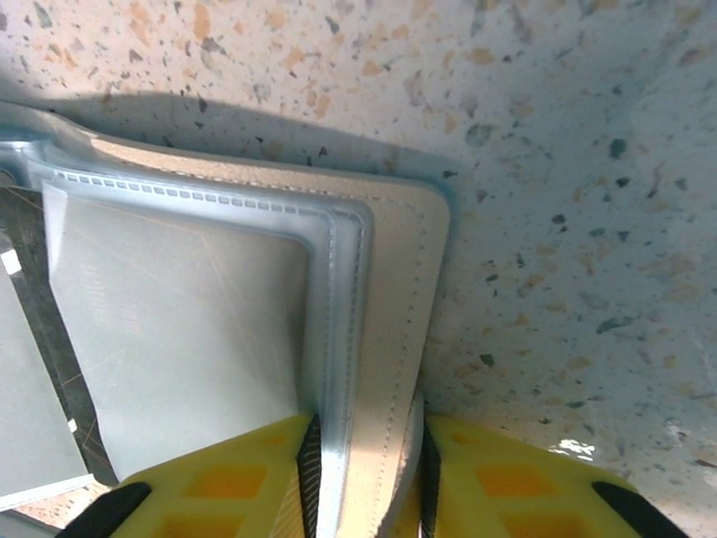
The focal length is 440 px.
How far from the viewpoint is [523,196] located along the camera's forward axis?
2.50 inches

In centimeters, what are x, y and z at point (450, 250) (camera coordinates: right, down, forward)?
(1.5, -0.4, 7.1)

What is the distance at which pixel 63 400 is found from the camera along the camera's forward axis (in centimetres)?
11.1

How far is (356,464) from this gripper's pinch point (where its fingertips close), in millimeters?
11

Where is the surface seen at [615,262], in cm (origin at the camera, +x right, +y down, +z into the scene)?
(3.8, -0.2, 6.4)

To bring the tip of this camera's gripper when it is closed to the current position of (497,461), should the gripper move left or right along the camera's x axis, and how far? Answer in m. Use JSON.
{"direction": "right", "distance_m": 0.021}

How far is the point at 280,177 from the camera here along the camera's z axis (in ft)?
0.237

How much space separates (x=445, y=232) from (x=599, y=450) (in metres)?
0.052

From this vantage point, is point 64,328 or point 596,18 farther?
point 64,328

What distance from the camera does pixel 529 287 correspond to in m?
0.070

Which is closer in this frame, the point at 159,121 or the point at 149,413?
the point at 159,121

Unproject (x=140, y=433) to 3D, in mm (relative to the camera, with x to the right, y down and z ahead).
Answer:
(-54, 39, 108)

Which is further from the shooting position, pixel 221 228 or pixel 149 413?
pixel 149 413

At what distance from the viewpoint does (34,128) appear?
0.272 feet

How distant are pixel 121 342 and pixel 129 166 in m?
0.039

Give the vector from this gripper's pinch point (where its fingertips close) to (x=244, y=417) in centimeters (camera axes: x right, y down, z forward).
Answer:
(-2.6, -0.3, 0.2)

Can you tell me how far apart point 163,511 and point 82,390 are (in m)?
0.066

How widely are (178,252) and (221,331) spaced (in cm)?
1.7

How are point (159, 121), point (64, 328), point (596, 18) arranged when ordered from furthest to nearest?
point (64, 328) → point (159, 121) → point (596, 18)

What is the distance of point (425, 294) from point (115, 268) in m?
0.061

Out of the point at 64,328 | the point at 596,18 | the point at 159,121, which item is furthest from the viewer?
the point at 64,328

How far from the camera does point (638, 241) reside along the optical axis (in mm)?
62

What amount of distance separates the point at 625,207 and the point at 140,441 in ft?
0.381

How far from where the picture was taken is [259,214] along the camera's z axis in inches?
2.99

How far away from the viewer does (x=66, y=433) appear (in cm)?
11.5

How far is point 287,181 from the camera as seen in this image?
0.237ft

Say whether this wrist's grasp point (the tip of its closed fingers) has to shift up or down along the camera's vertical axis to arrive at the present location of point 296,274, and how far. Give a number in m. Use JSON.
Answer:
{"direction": "up", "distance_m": 0.035}
